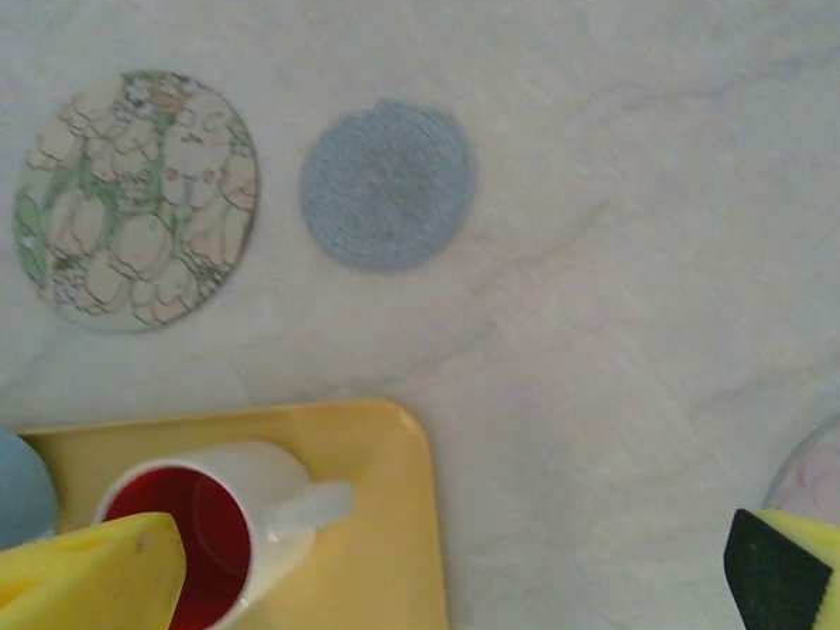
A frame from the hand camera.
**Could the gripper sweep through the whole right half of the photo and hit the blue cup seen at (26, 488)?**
no

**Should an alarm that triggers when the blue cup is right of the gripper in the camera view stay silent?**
yes

